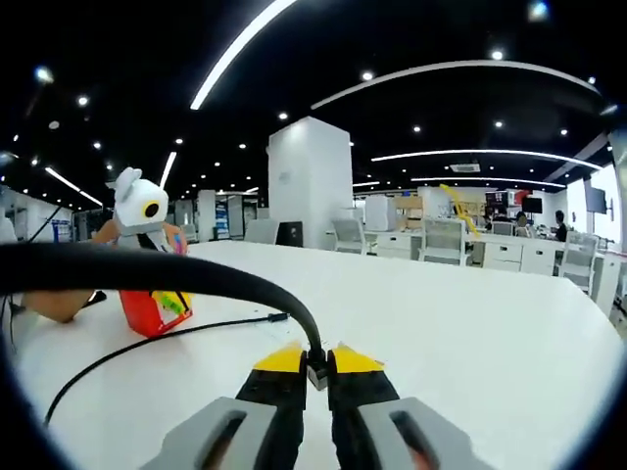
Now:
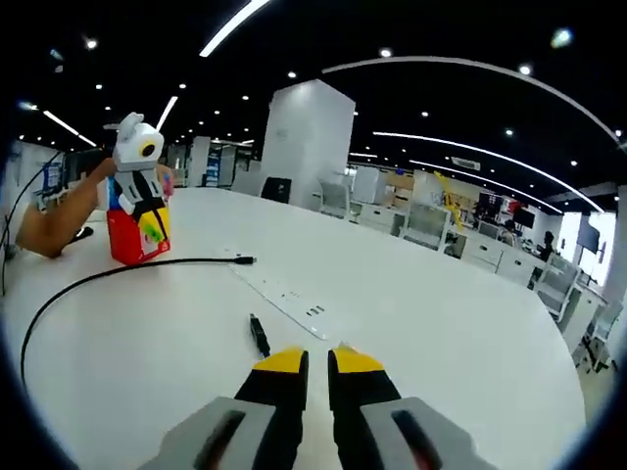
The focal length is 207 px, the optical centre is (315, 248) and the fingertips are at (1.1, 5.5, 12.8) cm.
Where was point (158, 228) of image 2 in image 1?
[175, 298]
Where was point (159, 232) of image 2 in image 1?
[177, 303]
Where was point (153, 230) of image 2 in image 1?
[170, 302]
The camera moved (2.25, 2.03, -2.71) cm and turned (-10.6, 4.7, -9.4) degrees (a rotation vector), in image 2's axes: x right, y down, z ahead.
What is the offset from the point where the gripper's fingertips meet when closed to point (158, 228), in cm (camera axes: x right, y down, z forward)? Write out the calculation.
In image 1: (175, 298)
Lens distortion: too large to triangulate
Depth ~ 22.6 cm
Right of the camera ~ -21.9 cm
Down from the camera ~ -2.7 cm
From the fingertips = (right, down, depth) - fingertips = (-21.9, -2.7, 22.6) - (1.1, 5.5, 12.8) = (-23.0, -8.2, 9.8) cm
Between the fingers? no
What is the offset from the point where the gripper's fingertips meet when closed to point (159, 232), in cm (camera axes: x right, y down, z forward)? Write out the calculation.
In image 1: (177, 303)
Lens distortion: too large to triangulate
Depth ~ 22.6 cm
Right of the camera ~ -21.7 cm
Down from the camera ~ -2.2 cm
From the fingertips = (right, down, depth) - fingertips = (-21.7, -2.2, 22.6) - (1.1, 5.5, 12.8) = (-22.8, -7.7, 9.8) cm
Between the fingers? no
